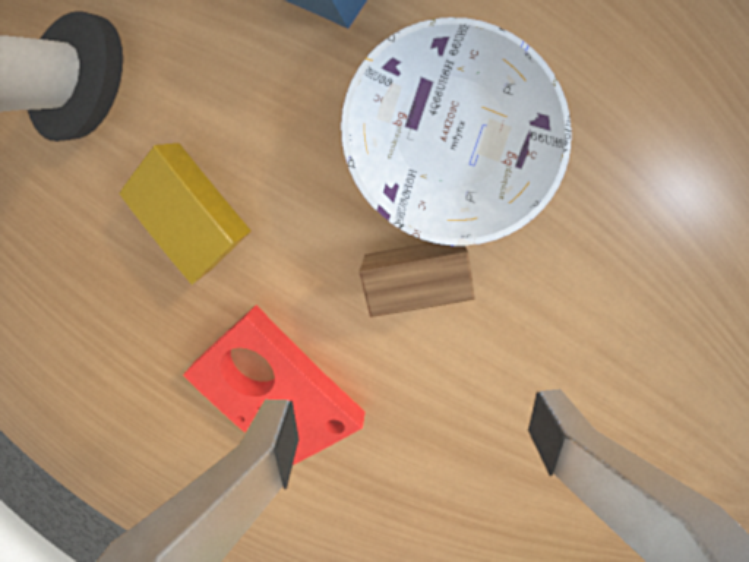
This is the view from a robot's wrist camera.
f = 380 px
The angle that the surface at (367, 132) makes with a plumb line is 37 degrees.
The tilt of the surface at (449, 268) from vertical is 90 degrees.
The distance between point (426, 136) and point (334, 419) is 7.0 inches.
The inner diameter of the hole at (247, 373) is 1.5 inches.
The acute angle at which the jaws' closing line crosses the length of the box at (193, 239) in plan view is 53 degrees.
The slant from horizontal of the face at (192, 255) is 0 degrees.
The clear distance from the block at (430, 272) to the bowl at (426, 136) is 0.2 inches.
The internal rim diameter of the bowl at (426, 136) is 3.9 inches.
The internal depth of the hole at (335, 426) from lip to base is 0.4 inches.
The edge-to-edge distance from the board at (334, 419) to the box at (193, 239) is 1.4 inches.
